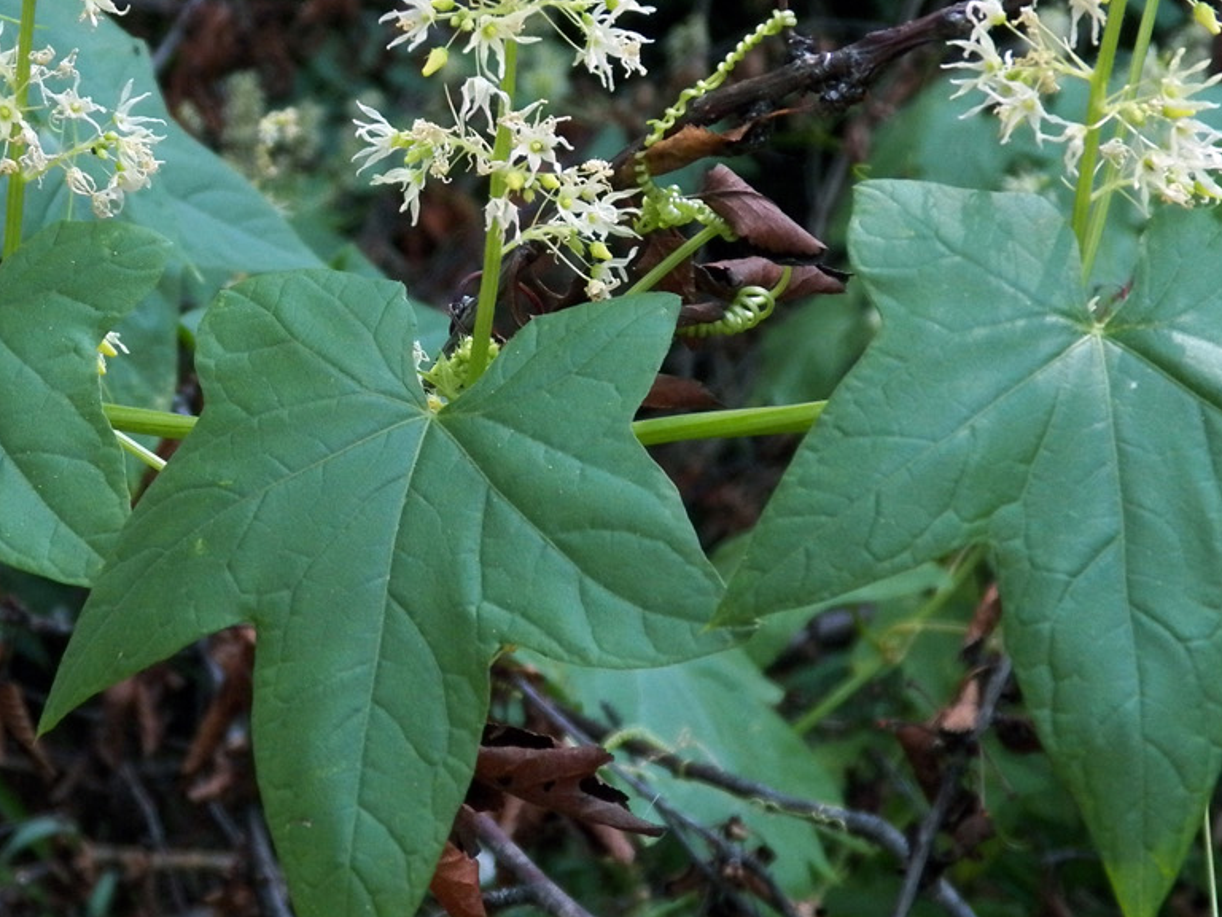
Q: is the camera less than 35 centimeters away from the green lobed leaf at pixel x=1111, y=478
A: Nope
